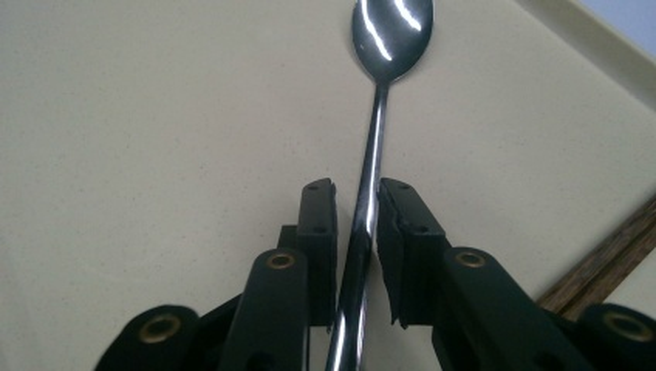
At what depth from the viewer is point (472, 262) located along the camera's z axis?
0.221 feet

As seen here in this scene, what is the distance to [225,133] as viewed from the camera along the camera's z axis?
13.6cm

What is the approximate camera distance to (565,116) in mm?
144

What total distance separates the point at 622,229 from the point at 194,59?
0.185 m

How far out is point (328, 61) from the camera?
15.3 cm

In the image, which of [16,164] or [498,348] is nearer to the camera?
[498,348]

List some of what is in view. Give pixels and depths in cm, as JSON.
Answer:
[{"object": "handle", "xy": [370, 166], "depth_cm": 13.1}]

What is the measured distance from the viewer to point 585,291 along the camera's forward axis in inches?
4.41

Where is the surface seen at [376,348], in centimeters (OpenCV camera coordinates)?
(1.4, 4.7, 9.6)

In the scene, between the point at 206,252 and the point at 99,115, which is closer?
the point at 206,252

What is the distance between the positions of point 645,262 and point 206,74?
0.611 ft

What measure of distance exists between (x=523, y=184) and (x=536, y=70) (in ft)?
0.199

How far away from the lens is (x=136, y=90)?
0.143 meters

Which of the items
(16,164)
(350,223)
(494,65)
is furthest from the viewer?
(494,65)

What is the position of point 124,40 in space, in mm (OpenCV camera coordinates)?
(-95, -68, 156)

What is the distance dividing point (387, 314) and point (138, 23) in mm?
172

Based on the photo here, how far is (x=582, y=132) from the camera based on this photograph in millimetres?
141

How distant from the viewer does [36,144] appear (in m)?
0.131
